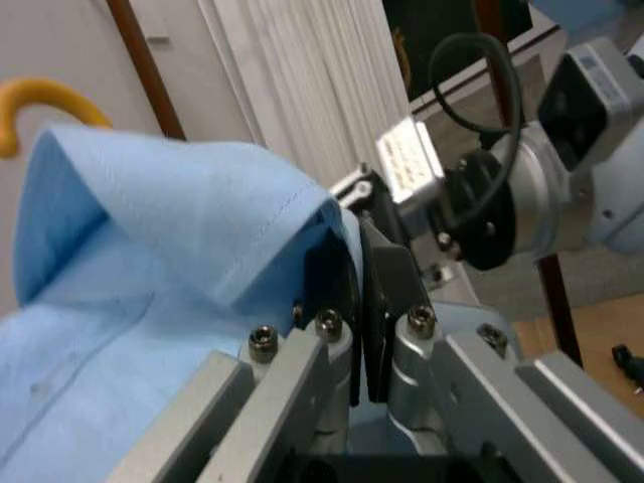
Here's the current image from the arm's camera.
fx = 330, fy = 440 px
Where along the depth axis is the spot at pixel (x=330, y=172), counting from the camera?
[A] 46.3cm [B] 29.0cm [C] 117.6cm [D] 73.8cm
[C]
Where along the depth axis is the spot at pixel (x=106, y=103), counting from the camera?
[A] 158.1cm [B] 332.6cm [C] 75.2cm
[C]
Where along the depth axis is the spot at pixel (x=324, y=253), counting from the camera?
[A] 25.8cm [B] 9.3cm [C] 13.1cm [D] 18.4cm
[C]
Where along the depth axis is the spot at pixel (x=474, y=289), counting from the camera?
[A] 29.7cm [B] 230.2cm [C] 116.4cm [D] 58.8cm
[C]
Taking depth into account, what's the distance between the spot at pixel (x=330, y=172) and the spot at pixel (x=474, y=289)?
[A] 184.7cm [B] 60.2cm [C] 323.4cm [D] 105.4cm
[B]
